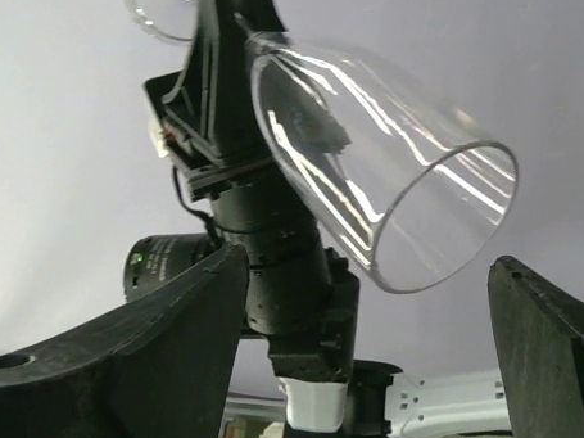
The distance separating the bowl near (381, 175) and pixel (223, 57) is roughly 12 cm.
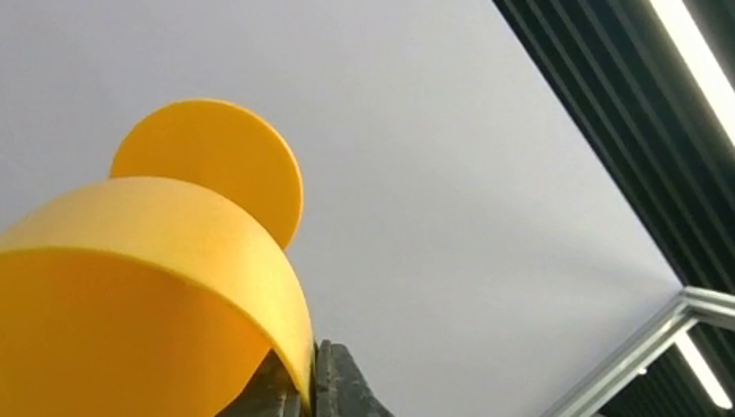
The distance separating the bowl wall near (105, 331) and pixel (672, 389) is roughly 386 cm.
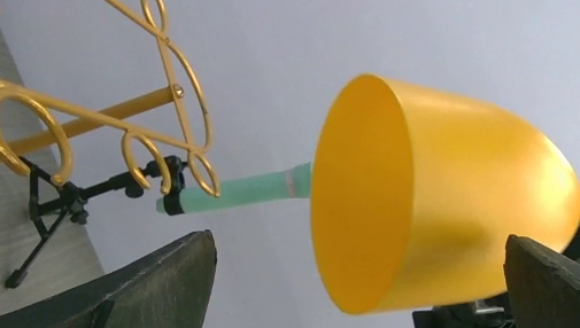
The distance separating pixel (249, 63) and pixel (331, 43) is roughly 13 cm.
